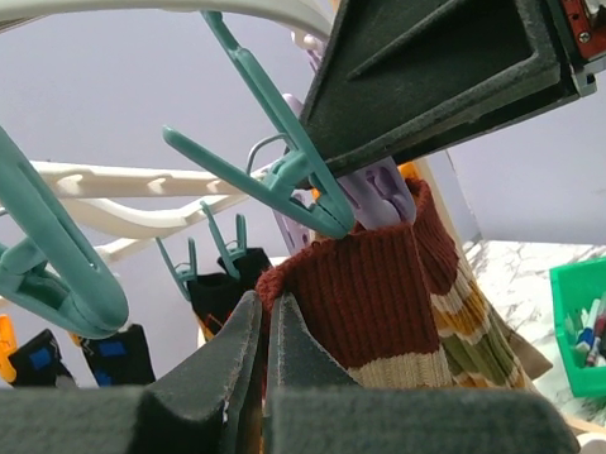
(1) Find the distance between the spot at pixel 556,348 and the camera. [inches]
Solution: ~25.0 inches
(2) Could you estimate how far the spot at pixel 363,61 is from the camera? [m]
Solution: ~0.142 meters
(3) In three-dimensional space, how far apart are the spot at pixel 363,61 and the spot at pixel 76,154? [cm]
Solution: ~57.2 centimeters
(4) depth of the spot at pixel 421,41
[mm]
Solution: ~130 millimeters
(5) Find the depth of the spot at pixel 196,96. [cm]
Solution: ~70.5 centimeters
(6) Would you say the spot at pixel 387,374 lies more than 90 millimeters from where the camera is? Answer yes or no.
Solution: yes
